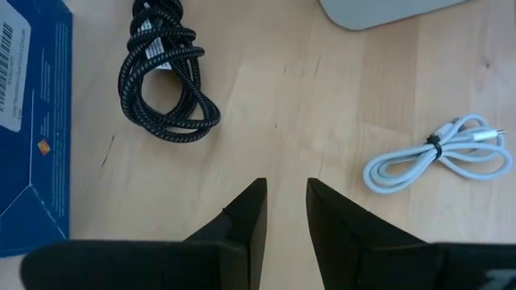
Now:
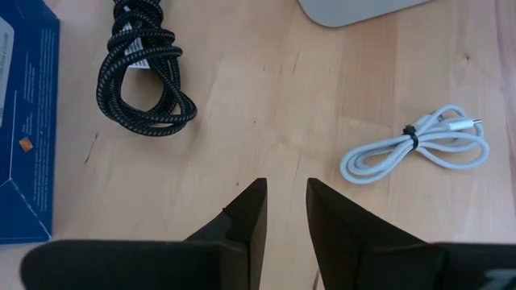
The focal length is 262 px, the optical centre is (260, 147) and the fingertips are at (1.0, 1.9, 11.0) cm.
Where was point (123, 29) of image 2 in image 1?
[143, 27]
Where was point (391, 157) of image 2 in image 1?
[414, 167]
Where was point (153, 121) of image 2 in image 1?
[177, 126]
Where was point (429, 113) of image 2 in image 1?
[450, 122]
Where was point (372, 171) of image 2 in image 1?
[396, 181]
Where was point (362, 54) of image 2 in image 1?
[383, 58]
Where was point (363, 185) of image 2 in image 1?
[385, 194]
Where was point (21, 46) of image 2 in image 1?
[37, 42]
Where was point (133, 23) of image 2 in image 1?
[152, 21]
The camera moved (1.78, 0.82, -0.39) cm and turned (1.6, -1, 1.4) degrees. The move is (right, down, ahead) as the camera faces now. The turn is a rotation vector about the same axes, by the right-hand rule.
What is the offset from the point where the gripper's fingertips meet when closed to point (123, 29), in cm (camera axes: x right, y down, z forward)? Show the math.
Match in image 1: (143, 27)
Lens distortion: small
Corrected for the turn = (143, 27) rotated by (-1.6, 1, -1.4) degrees = (147, 39)
Parallax in x = 147 - 123 = 24 px
Pixels from centre = 147 - 260 = -113 px
Depth = (focal length * move right - pixels from centre * move ahead) / parallax = (262 * 1.78 - (-113) * (-0.39)) / 24 = (466.36 - 44.07) / 24 = 422.29 / 24 = 17.6 cm
Right of the camera ~ -9.3 cm
Down from the camera ~ -8.1 cm
Offset = (right, down, depth) - fingertips = (-9.3, -8.1, 17.6) - (1.0, 1.9, 11.0) = (-10.3, -10.0, 6.6) cm
Between the fingers? no
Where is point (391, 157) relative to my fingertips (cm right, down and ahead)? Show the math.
Match in image 1: (414, 167)
Lens distortion: small
Corrected for the turn = (414, 167) rotated by (-1.6, 1, -1.4) degrees = (421, 171)
Parallax in x = 421 - 391 = 30 px
Pixels from centre = 421 - 260 = 161 px
Depth = (focal length * move right - pixels from centre * move ahead) / parallax = (262 * 1.78 - 161 * (-0.39)) / 30 = (466.36 - (-62.79)) / 30 = 529.15 / 30 = 17.6 cm
Right of the camera = (x - centre x) * depth / focal length = (391 - 260) * 17.6 / 262 = 8.8 cm
Down from the camera = (y - centre y) * depth / focal length = (157 - 147) * 17.6 / 262 = 0.7 cm
Offset = (right, down, depth) - fingertips = (8.8, 0.7, 17.6) - (1.0, 1.9, 11.0) = (7.8, -1.2, 6.6) cm
Between the fingers? no
